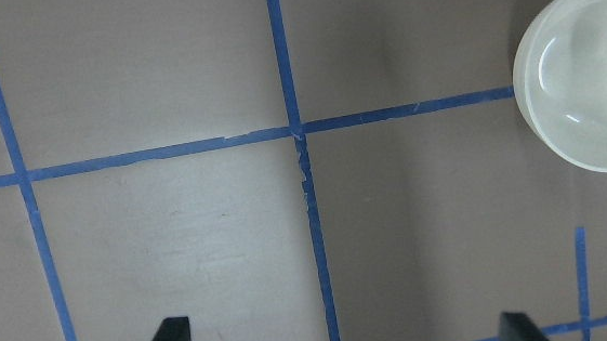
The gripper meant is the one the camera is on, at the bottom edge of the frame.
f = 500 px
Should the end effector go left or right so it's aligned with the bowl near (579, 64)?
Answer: right
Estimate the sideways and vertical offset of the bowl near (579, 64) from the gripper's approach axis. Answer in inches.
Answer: right 8.7, then up 3.7
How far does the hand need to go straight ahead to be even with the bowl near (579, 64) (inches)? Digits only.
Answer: 11.1
